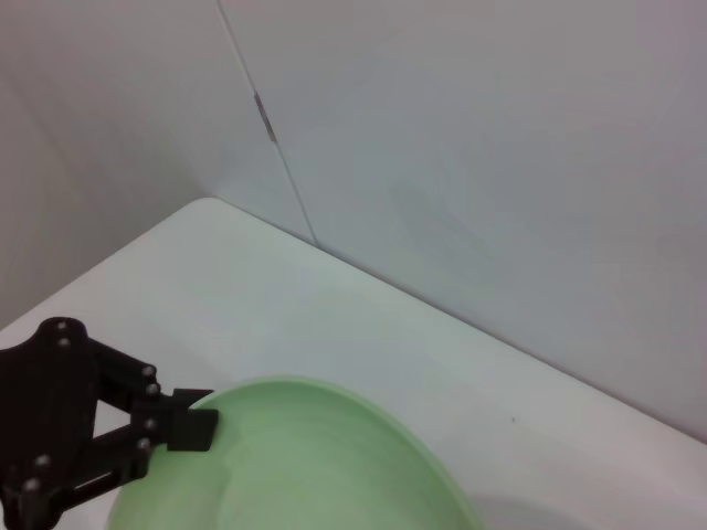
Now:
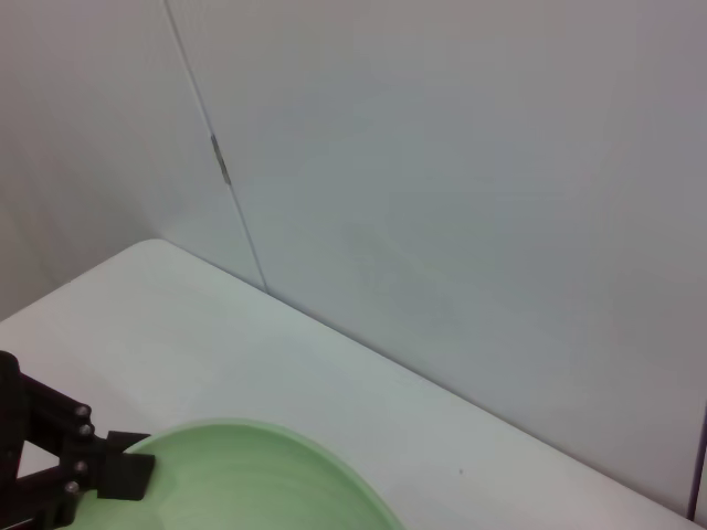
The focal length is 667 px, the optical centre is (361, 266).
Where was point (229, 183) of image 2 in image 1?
[274, 141]
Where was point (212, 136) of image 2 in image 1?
[255, 94]
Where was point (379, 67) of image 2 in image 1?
[417, 19]
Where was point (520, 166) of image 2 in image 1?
[566, 115]
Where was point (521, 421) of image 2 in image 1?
[573, 368]
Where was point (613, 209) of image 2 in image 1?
[663, 156]
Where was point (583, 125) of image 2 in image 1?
[630, 71]
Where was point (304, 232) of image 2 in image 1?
[350, 187]
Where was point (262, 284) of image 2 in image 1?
[312, 239]
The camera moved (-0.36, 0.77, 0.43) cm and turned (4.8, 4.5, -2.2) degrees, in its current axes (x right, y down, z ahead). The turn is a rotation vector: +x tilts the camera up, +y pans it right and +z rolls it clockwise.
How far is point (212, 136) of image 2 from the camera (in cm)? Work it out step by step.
Same point in image 1: (255, 94)
Lens distortion: small
With the camera's turn undone = (255, 94) rotated by (-4.8, -4.5, 2.2) degrees = (209, 145)
Parallax in y = 145 − 136 = 9 px, too small to triangulate
Estimated depth ≈ 53.3 cm
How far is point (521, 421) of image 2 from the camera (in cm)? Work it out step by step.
Same point in image 1: (573, 368)
Lens distortion: small
With the camera's turn undone = (573, 368) rotated by (-4.8, -4.5, 2.2) degrees = (515, 430)
Parallax in y = 430 − 421 = 9 px, too small to triangulate
Estimated depth ≈ 45.6 cm
